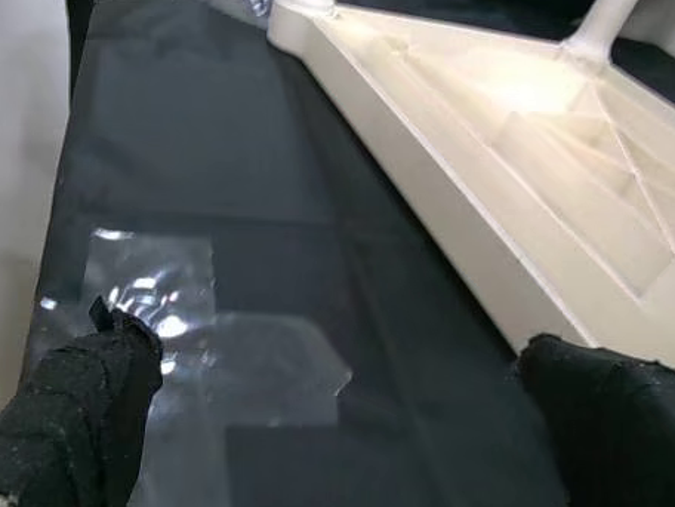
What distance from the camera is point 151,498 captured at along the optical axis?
0.622 ft

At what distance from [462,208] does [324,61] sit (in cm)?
18.6

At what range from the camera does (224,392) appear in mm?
229

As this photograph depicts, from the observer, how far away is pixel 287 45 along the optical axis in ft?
1.61

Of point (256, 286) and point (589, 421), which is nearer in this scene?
point (589, 421)

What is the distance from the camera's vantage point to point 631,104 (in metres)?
0.57

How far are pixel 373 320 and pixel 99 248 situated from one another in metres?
0.13

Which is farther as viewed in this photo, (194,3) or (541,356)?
(194,3)

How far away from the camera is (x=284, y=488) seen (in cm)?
20.5

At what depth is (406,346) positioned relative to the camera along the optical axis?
27.7cm

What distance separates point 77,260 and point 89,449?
20.8cm

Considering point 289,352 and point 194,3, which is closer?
point 289,352

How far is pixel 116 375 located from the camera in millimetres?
81

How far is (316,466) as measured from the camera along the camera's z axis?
21.6 centimetres

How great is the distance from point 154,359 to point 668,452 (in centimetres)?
7.4

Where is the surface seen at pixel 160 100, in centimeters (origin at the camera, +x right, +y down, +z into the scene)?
(-11.2, -9.7, 38.6)

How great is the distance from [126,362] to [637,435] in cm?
6.8

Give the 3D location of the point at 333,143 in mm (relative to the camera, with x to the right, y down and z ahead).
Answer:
(-2, -72, 406)

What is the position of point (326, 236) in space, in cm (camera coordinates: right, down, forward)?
(-0.6, -0.9, 32.4)

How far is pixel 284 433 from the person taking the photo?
223mm

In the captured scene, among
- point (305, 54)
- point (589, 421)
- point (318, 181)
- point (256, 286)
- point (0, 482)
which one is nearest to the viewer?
point (0, 482)

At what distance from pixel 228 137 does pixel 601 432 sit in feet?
1.06

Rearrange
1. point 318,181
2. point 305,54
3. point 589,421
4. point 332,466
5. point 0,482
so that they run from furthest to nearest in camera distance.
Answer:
point 305,54, point 318,181, point 332,466, point 589,421, point 0,482
